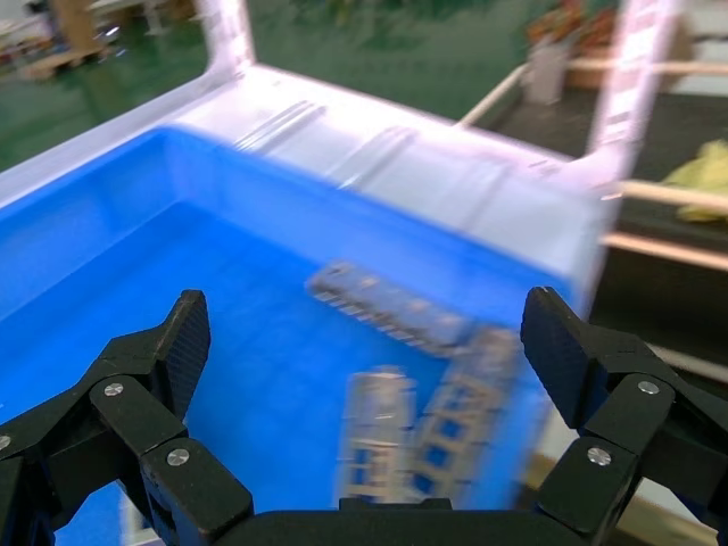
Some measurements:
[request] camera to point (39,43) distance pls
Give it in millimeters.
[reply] 4111 mm
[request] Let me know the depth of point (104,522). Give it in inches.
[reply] 9.6 in
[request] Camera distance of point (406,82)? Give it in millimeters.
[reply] 4058 mm
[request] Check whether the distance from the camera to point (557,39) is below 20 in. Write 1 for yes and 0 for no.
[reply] 0
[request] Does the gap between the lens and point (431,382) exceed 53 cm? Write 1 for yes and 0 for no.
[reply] 0
